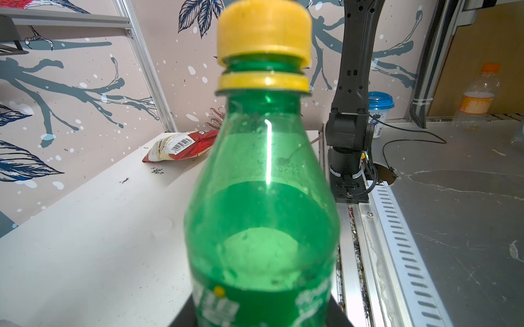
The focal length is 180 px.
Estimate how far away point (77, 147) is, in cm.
59.2
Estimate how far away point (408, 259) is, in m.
0.275
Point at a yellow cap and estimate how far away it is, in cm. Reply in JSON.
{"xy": [261, 26], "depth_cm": 4.7}
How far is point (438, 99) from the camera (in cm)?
60.4
